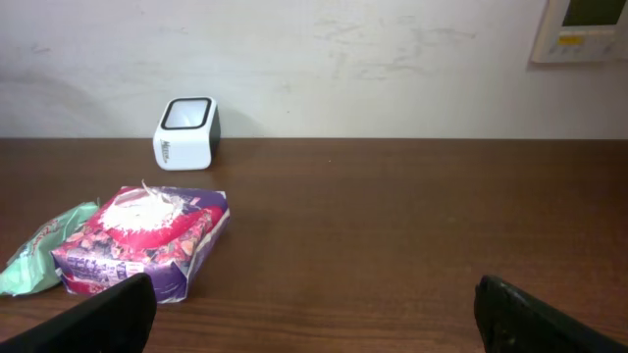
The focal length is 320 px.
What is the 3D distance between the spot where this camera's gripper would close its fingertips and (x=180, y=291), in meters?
0.235

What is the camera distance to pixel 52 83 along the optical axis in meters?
0.612

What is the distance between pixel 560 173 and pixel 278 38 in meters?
0.506

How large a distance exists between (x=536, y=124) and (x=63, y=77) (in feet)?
2.970

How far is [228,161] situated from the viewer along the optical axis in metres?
0.555

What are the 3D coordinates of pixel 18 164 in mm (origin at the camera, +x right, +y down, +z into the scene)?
(-522, -20, 562)

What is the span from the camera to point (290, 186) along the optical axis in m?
0.474

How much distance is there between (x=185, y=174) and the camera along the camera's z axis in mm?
519

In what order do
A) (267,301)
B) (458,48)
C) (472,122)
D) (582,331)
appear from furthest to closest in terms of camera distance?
(472,122) → (458,48) → (267,301) → (582,331)

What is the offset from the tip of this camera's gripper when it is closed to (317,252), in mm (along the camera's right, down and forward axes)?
(7, 51, 258)

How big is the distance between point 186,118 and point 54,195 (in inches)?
8.80

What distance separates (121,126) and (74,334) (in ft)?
2.262

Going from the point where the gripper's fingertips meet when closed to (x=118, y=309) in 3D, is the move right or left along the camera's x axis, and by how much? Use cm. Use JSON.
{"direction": "left", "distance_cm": 4.8}

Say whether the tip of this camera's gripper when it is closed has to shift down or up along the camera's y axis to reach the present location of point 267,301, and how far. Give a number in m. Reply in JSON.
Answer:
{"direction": "down", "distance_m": 0.083}

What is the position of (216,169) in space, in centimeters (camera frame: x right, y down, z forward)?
(-15.8, -1.0, 53.0)

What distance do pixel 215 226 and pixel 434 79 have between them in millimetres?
455

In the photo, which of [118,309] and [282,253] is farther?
[282,253]

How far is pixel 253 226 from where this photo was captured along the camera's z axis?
1.292ft

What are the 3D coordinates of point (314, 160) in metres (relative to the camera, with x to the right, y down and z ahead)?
(0.006, -0.026, 0.550)

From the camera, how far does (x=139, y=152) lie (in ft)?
1.955

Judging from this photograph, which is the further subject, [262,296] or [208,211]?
[208,211]

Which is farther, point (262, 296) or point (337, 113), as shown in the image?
point (337, 113)

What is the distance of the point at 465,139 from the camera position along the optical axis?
610 millimetres

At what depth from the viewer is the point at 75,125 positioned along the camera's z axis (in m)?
0.654

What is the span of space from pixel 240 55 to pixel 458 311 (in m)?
0.509

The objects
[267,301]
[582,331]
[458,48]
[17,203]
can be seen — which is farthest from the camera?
[458,48]

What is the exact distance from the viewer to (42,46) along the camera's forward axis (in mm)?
579
